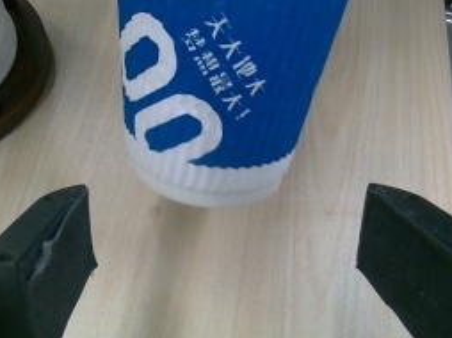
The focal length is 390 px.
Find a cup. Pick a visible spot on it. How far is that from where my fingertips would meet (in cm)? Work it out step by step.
Where the fingertips would meet: at (221, 208), depth ~ 11.4 cm
Cup: at (228, 29), depth ~ 8.3 cm
Ahead = object depth - fingertip depth = 8.3 - 11.4 = -3.1 cm
Right of the fingertips ~ -0.1 cm
Down from the fingertips ~ -4.0 cm
Total distance = sqrt(ahead**2 + right**2 + down**2) = sqrt((-3.1)**2 + (-0.1)**2 + (-4.0)**2) = 5.1 cm
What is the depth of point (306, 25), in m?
0.083
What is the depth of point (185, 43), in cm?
8.6
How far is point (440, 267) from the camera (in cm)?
6.8
